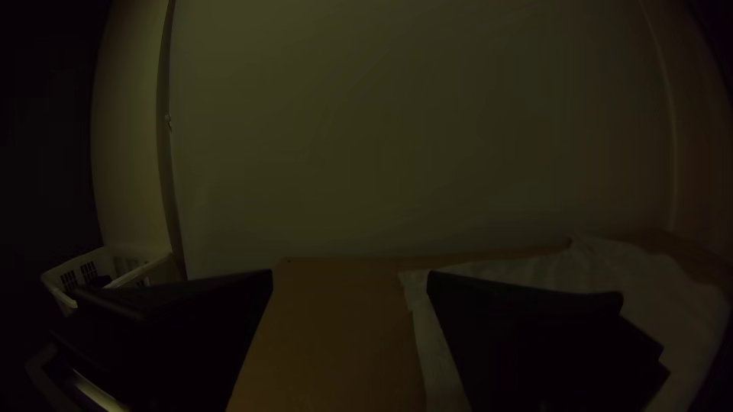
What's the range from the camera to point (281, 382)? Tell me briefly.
The depth at point (281, 382) is 21.6 centimetres.

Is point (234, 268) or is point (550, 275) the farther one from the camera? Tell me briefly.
For point (234, 268) versus point (550, 275), the deeper object is point (234, 268).

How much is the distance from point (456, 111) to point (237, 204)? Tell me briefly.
Point (456, 111) and point (237, 204) sit about 56.0 centimetres from each other.

